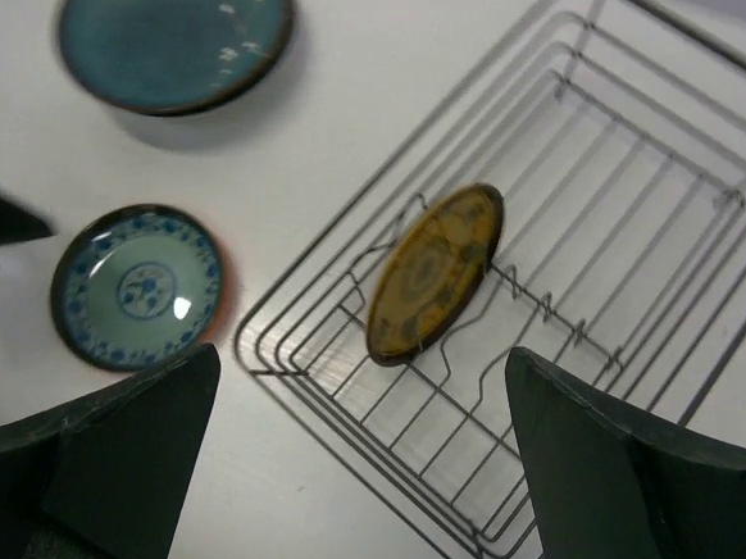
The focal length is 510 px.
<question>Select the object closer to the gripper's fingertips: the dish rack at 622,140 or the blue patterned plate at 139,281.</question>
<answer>the blue patterned plate</answer>
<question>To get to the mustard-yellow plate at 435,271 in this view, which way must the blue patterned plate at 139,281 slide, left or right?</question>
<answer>right</answer>
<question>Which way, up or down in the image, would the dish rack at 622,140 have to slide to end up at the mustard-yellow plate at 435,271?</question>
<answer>down</answer>
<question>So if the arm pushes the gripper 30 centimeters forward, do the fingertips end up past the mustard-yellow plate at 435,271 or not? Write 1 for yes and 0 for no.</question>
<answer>1</answer>
